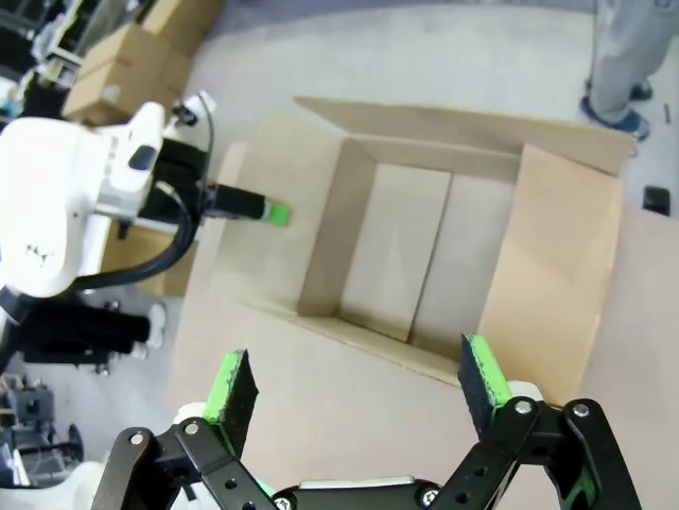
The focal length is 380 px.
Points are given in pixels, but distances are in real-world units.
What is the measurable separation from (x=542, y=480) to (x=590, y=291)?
27.3cm

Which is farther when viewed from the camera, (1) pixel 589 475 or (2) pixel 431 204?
(2) pixel 431 204

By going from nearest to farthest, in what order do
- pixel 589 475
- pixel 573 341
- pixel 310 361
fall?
1. pixel 589 475
2. pixel 573 341
3. pixel 310 361

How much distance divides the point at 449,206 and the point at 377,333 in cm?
22.0

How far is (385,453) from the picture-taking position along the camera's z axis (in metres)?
0.550

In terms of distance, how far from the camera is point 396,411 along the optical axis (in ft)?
1.823

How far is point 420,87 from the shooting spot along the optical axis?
1.365m

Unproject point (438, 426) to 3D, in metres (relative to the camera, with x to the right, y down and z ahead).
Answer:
(0.143, 0.236, 0.513)

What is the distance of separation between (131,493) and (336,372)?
0.569 meters

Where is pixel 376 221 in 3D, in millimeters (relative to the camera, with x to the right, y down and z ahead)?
(60, -67, 637)

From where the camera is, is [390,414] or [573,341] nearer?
[573,341]

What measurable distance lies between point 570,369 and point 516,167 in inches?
10.06

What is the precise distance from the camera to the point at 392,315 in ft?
1.922

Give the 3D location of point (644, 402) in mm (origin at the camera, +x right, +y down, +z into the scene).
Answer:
(385, 176, 358)

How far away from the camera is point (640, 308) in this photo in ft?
1.270

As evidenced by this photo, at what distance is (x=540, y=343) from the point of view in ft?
1.170

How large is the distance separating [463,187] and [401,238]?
0.125 m

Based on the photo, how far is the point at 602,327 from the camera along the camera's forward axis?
41.3cm

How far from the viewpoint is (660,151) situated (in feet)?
2.865

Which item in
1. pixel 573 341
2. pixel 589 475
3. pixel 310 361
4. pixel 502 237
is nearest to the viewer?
pixel 589 475

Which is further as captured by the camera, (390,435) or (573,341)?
(390,435)

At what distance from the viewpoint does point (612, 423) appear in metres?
0.377

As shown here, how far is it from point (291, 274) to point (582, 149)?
1.279 feet
